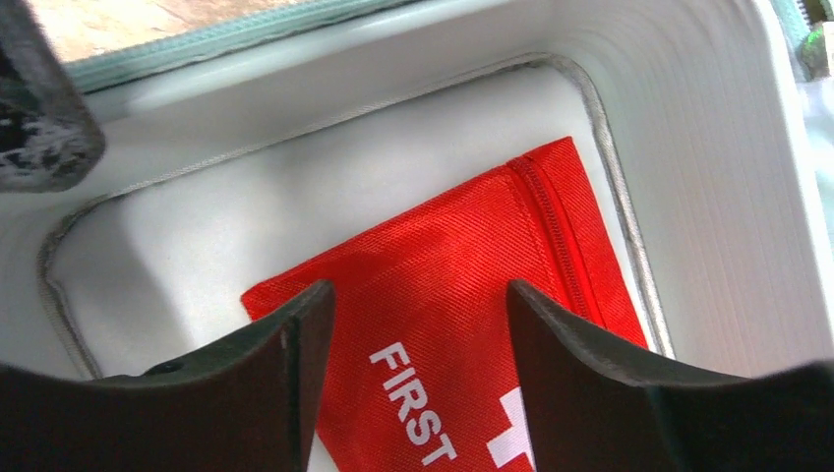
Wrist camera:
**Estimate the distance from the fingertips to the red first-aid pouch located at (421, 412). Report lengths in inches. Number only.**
1.8

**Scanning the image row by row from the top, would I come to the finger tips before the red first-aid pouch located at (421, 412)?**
yes

